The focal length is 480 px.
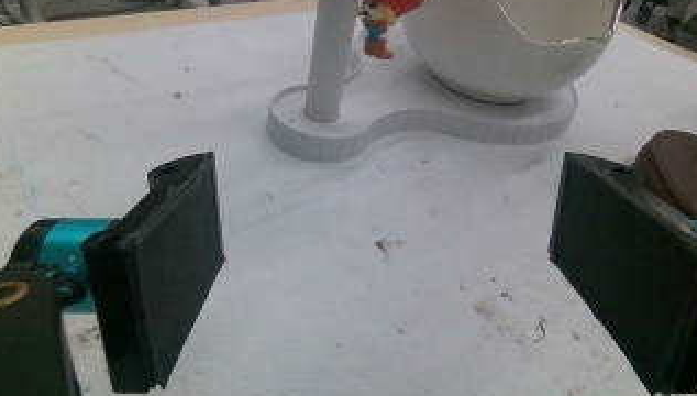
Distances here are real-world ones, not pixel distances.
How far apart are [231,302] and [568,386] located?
12.9 cm

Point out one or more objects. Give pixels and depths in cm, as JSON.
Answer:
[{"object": "white stand", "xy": [333, 36], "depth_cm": 23.4}]

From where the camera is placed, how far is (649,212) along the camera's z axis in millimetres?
78

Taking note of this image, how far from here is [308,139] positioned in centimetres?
25.0

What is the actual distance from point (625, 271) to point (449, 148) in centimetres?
20.9

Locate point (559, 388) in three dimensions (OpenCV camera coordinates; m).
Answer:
(0.078, 0.070, 0.178)

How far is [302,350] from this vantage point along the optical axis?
17.1cm

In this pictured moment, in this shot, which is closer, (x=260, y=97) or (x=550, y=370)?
(x=550, y=370)

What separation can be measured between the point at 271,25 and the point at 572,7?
0.736 ft

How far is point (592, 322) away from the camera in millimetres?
205

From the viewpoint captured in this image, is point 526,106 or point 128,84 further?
point 526,106

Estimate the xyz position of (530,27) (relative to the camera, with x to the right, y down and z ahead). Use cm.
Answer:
(12.9, -12.1, 33.2)

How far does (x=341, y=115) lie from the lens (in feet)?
0.889

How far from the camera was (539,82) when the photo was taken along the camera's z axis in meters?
0.282

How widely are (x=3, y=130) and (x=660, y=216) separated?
27.0 centimetres

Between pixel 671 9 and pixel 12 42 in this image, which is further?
pixel 671 9

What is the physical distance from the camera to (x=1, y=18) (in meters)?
1.519

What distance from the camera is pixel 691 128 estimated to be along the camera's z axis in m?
0.373
